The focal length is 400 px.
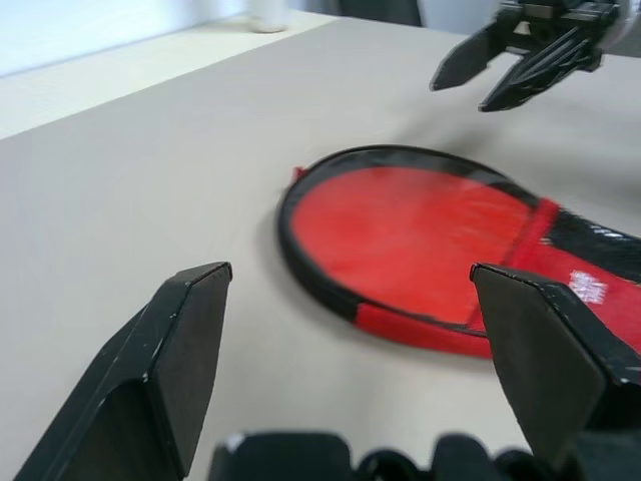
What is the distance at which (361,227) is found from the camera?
261 millimetres

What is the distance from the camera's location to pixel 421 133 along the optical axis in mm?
388

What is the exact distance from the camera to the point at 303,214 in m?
0.270

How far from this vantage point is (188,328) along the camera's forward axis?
0.071 metres

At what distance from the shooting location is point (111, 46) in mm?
614

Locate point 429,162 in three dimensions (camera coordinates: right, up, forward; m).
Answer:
(0.089, 0.064, 0.320)

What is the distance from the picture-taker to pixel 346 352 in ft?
0.679

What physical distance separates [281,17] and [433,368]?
70.5 cm

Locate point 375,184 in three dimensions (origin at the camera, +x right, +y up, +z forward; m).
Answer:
(0.043, 0.044, 0.302)

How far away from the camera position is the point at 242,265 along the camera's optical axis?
255 millimetres

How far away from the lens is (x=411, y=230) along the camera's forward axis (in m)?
0.259

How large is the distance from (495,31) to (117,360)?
1.075ft

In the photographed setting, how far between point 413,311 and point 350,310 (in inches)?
1.28

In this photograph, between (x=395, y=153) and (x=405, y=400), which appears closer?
(x=405, y=400)

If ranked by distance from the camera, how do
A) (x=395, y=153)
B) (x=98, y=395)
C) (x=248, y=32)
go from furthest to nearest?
(x=248, y=32) → (x=395, y=153) → (x=98, y=395)

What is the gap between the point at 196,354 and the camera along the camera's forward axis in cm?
7.5

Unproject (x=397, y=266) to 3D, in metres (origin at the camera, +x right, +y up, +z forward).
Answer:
(0.045, -0.014, 0.231)

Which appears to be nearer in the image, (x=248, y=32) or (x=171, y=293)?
(x=171, y=293)

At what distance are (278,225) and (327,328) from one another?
0.078 metres

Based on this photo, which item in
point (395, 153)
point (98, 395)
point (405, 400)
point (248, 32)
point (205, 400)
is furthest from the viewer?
point (248, 32)

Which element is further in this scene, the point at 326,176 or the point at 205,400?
the point at 326,176

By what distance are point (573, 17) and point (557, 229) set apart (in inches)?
5.39

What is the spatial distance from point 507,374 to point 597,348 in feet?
0.088
